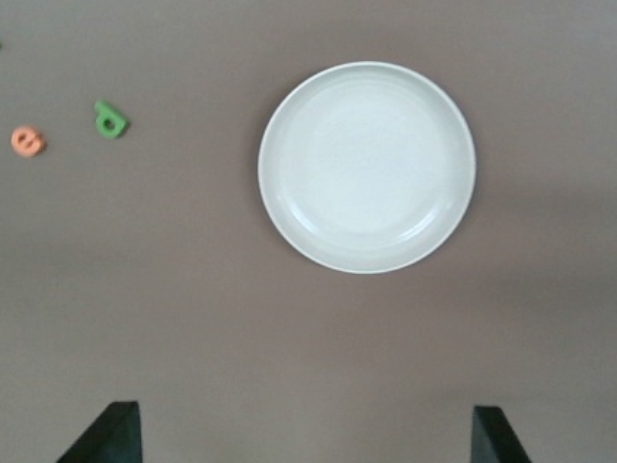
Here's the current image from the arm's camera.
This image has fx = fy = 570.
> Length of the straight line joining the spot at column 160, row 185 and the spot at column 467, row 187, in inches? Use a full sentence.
The 3D distance between the spot at column 160, row 185 and the spot at column 467, row 187 comes to 11.5 inches.
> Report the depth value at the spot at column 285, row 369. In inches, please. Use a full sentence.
The camera depth at the spot at column 285, row 369 is 23.9 inches.
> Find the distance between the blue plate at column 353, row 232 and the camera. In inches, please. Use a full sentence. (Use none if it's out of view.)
none
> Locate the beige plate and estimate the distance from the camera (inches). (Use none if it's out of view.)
column 365, row 166, 20.9 inches
